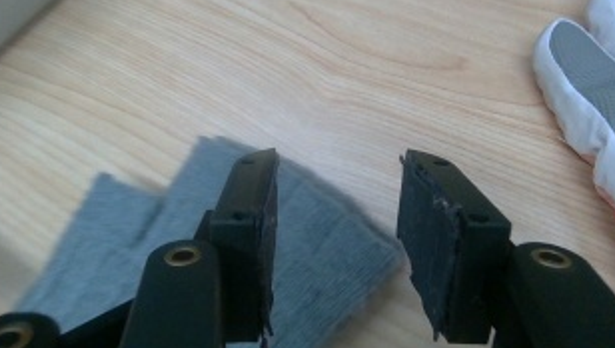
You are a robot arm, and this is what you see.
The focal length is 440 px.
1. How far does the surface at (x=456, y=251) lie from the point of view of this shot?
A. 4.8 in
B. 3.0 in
B
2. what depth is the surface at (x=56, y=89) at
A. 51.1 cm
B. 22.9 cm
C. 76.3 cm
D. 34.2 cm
B
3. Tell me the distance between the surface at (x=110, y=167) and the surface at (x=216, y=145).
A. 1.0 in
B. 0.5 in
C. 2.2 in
C
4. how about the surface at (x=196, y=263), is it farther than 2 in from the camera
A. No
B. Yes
B
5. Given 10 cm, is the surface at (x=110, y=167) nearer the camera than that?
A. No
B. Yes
A
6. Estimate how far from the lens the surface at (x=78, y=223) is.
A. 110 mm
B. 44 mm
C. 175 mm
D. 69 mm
C
